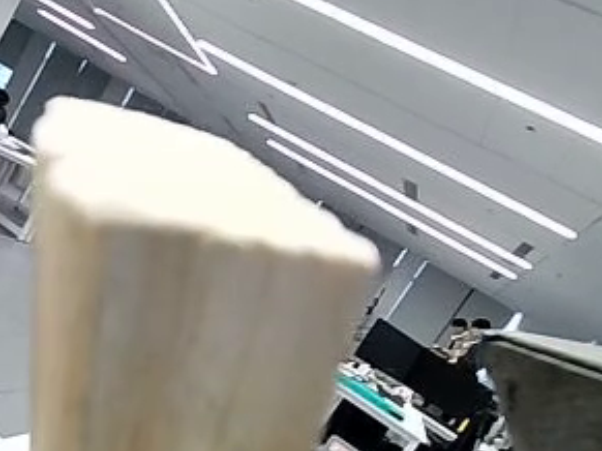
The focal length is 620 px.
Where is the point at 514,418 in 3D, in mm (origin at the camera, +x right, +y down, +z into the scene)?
(31, 28, 93)

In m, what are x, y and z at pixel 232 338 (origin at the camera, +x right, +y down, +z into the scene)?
(-0.007, 0.011, 0.060)

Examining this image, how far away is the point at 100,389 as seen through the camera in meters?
0.057

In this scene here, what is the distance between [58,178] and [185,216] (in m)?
0.013

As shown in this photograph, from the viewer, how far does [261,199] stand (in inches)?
2.73

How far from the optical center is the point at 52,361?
0.192 ft

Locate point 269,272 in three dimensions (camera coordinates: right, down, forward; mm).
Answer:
(-3, 4, 59)

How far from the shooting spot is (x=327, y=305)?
0.062 m

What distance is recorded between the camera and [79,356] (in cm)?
5.7

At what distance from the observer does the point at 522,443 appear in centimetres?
9.1

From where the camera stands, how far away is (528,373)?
89mm

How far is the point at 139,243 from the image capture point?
0.055m

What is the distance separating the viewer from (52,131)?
2.73 inches
